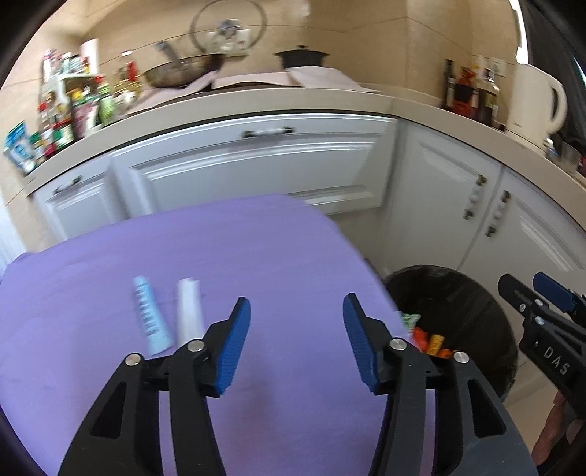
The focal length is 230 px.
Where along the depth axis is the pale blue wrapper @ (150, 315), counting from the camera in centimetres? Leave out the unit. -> 16.9
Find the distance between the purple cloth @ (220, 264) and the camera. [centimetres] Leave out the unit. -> 23.8
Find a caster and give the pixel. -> can't see any caster
